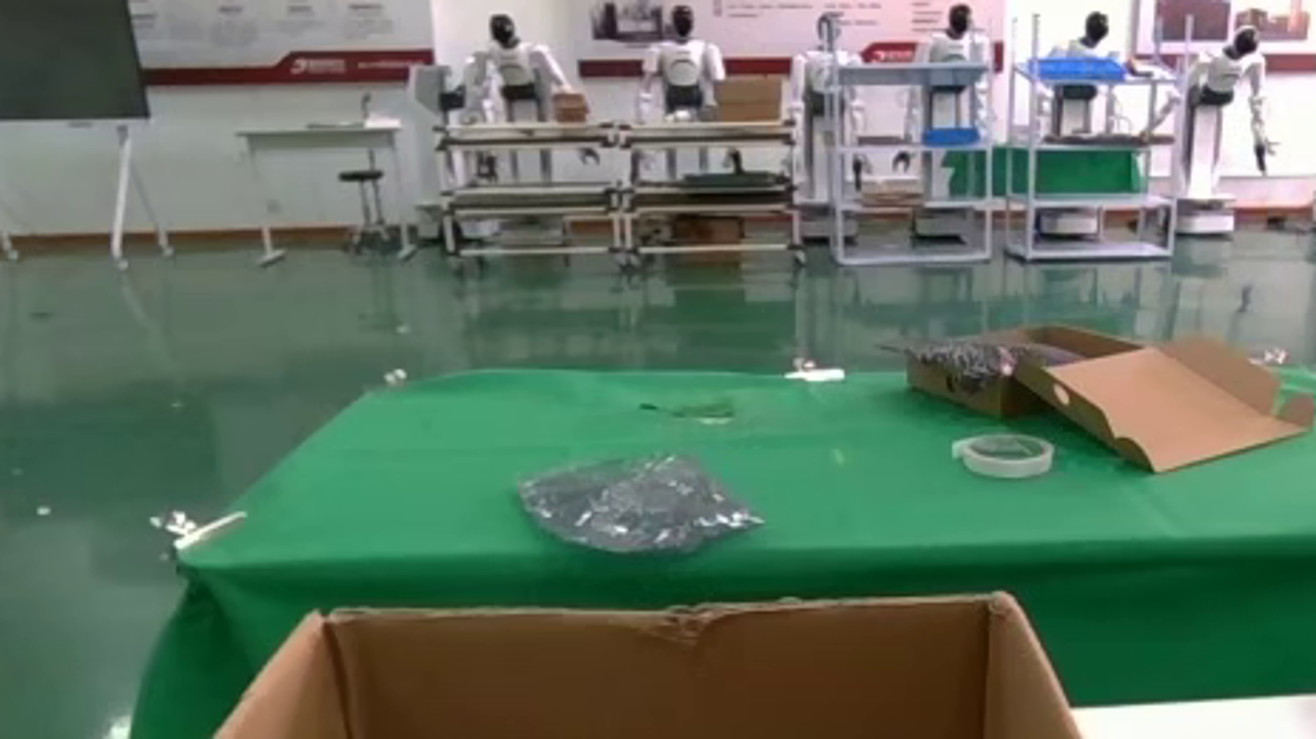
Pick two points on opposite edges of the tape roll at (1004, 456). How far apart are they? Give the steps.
True span ≈ 9.6 cm
Edge pixels: (953, 456), (1053, 456)
Span in pixels = 1053 − 953 = 100 px
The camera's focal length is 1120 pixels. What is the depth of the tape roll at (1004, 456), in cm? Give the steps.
Distance = focal length × true span / span in pixels = 1120 × 9.6 / 100 = 107.5 cm
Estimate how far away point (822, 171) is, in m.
7.014
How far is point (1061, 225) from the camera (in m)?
6.914
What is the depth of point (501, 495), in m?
1.004
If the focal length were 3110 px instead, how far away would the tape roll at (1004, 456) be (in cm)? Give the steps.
Distance = focal length × true span / span in pixels = 3110 × 9.6 / 100 = 298.6 cm
